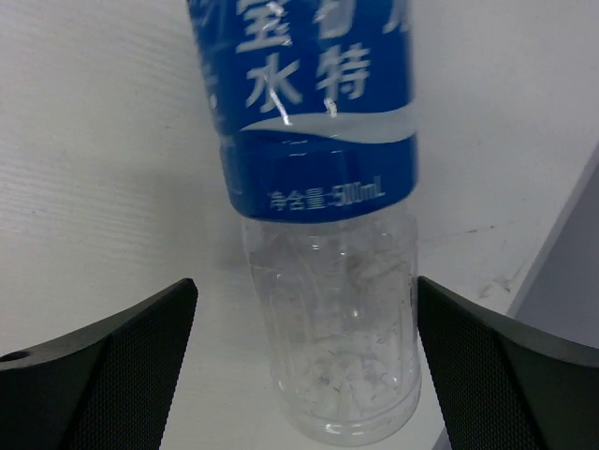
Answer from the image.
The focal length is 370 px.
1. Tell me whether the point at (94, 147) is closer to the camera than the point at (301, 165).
No.
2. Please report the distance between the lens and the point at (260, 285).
~16.6 centimetres.
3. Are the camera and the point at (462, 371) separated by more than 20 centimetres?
No.
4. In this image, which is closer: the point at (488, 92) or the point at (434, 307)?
The point at (434, 307).
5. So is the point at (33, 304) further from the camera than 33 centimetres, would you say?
No.
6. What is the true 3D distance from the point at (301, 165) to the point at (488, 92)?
~11.6 centimetres.
